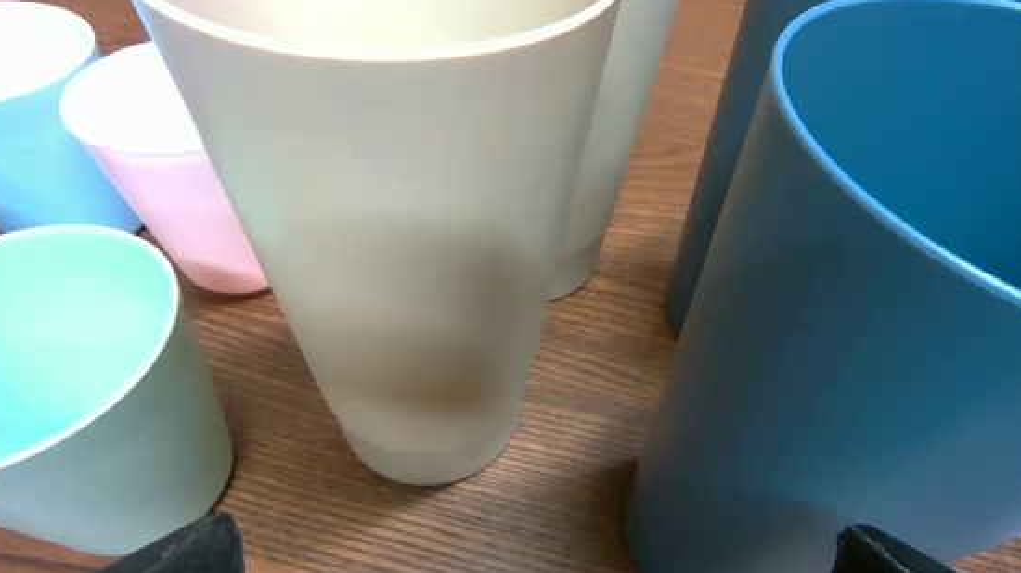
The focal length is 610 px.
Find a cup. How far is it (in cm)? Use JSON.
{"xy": [88, 449], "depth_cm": 13.7}
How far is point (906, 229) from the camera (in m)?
0.07
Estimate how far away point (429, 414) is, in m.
0.17
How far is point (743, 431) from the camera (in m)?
0.11
